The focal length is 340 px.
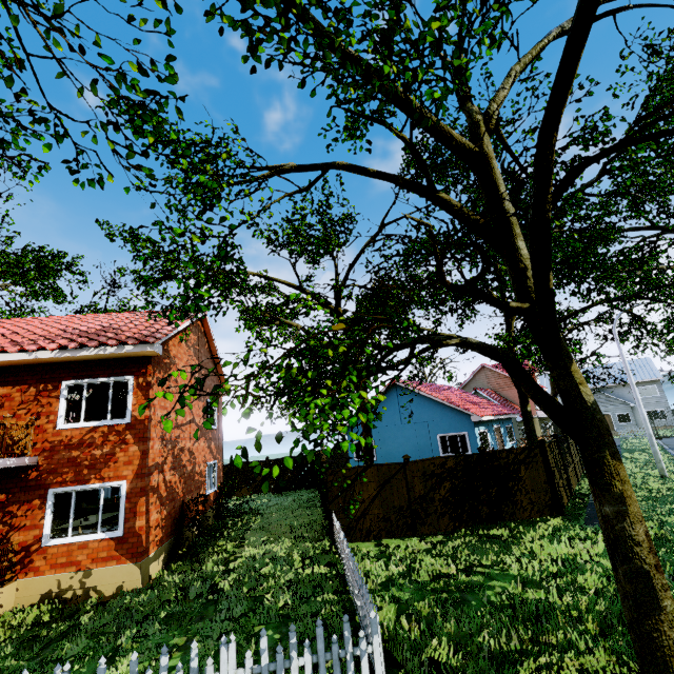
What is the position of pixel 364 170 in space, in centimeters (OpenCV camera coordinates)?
(62, -369, 745)

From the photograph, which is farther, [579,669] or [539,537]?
[539,537]

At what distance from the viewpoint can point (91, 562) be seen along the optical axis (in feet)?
29.3

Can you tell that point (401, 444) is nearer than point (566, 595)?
No

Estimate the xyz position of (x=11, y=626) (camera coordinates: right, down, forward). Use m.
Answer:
(-7.41, 6.57, 7.66)

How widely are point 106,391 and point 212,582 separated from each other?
7200 mm

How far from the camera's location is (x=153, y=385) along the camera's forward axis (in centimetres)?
1059

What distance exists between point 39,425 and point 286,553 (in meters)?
8.09

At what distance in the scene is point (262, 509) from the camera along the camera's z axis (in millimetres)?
18266

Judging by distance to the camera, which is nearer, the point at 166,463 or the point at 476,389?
the point at 166,463

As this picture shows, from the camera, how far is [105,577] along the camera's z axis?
8883mm

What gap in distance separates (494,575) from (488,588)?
2.36 ft

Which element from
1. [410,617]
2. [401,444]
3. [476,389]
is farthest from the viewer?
[476,389]

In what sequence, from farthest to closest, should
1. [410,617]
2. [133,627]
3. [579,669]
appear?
[133,627]
[410,617]
[579,669]

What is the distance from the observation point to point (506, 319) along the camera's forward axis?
17.5 meters

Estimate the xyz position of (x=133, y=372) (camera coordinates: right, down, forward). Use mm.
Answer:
(-6316, 1093, 10445)

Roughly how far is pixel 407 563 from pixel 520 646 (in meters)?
4.00

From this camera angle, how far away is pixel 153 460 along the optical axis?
33.6 feet

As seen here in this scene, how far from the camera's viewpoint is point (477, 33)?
284cm

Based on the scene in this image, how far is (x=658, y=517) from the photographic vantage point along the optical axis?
10977 mm

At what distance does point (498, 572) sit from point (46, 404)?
13073 millimetres

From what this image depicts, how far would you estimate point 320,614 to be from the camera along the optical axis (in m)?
6.84

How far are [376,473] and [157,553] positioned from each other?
721 cm
